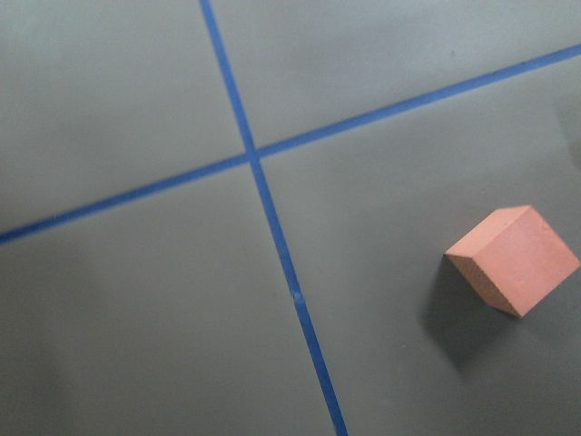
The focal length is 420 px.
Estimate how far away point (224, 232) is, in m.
0.39
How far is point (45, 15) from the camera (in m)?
0.40
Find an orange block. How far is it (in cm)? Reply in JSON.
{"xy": [513, 258], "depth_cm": 32.0}
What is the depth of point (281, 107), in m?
0.39
